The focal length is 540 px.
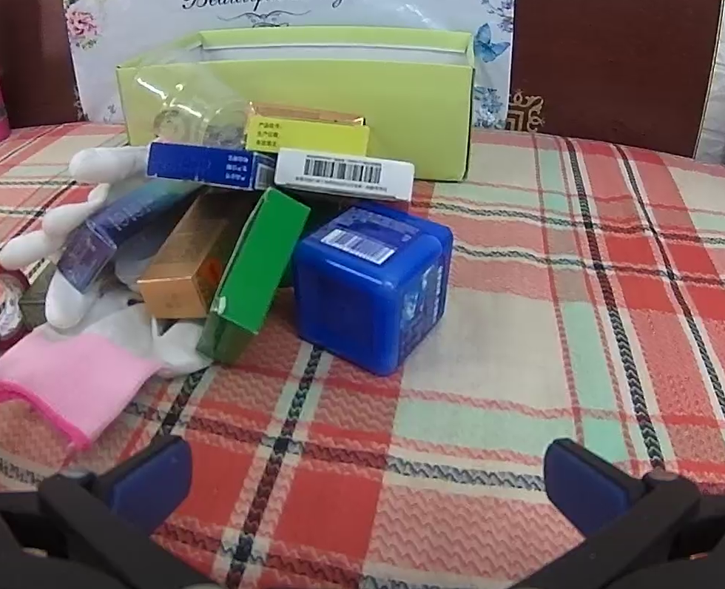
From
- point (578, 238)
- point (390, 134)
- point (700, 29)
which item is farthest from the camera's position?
point (700, 29)

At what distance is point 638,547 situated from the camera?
6.5 centimetres

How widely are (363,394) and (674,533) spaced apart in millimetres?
170

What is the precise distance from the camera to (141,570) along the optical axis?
60mm

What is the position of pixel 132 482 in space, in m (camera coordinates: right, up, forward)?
(-0.046, -0.037, 0.098)

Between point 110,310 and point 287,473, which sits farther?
point 110,310

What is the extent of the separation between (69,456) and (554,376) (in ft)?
0.710

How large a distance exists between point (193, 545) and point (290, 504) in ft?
0.126

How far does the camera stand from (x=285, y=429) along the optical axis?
21.6cm

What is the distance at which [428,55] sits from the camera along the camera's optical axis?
18.78 inches

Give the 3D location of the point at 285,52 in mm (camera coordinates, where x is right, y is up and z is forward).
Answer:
(-74, 236, 499)

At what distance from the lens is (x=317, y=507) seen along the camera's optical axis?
0.610 ft

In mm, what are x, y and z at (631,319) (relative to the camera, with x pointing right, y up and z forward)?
(146, -13, 275)

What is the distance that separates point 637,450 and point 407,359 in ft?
0.365

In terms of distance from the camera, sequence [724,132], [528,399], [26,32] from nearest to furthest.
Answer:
[528,399]
[724,132]
[26,32]

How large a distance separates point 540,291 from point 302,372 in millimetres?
140

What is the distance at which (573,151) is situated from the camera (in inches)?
17.56

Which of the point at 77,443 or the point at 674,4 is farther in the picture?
the point at 674,4

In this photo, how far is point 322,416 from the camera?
0.728ft

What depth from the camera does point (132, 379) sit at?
0.212 metres

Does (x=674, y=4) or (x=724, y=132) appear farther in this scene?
(x=724, y=132)

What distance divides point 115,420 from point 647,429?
23.0 cm

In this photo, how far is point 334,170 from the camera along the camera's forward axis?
254 millimetres
